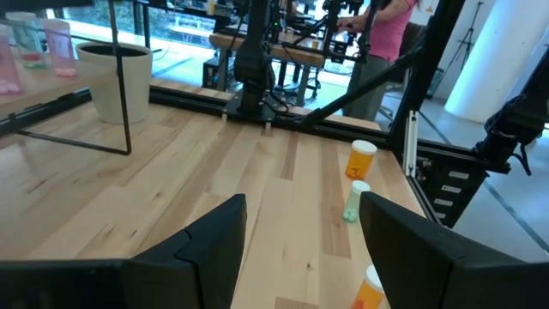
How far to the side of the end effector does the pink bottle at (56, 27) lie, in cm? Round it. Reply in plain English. The lateral offset of the pink bottle at (56, 27) from the gripper fingertips is 27 centimeters left.
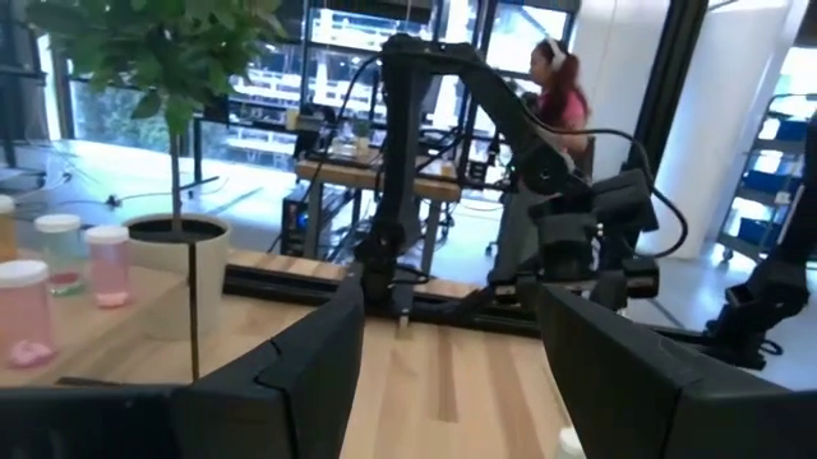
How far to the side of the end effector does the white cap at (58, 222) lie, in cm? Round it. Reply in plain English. The lateral offset of the white cap at (58, 222) from the gripper fingertips is 29 centimeters left.
